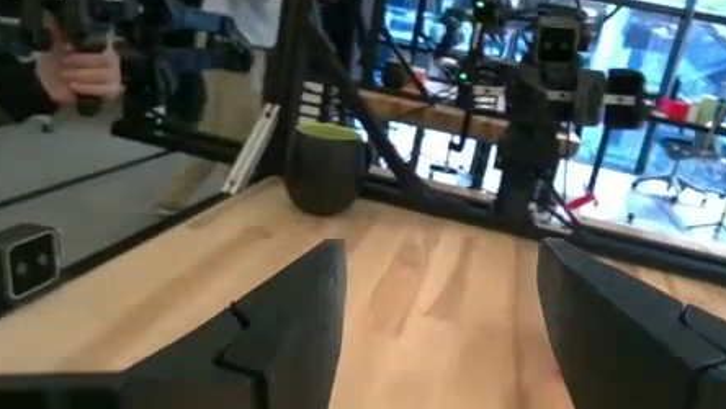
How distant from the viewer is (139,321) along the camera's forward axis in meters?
0.43

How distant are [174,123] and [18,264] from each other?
544 mm

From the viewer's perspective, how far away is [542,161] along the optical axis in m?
0.71

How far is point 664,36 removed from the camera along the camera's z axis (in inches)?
154.29

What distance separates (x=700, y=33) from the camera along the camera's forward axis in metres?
3.84

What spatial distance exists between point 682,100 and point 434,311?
4.34 metres

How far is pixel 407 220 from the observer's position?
2.417 ft

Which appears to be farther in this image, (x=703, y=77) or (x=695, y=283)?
(x=703, y=77)

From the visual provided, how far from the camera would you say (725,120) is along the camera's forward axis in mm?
3895

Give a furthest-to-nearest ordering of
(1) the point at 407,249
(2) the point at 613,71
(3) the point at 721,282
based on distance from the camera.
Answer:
(3) the point at 721,282, (1) the point at 407,249, (2) the point at 613,71

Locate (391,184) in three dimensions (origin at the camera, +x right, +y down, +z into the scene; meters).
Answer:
(0.045, -0.032, 0.813)

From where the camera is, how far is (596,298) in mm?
79

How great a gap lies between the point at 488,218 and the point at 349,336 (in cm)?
36.7

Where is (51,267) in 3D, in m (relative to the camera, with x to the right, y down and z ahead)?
(-0.243, 0.049, 0.437)

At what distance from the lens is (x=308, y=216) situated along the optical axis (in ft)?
2.26

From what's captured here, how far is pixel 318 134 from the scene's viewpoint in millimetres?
703

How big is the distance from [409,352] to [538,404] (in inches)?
4.21

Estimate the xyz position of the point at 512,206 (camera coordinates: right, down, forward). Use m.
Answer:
(0.212, 0.003, 0.741)

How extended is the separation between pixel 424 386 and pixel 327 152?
13.37 inches

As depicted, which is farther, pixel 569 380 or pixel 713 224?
pixel 713 224

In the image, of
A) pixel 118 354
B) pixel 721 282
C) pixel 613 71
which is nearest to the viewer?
pixel 118 354

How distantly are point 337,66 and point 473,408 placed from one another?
553mm

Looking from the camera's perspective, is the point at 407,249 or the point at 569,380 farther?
the point at 407,249
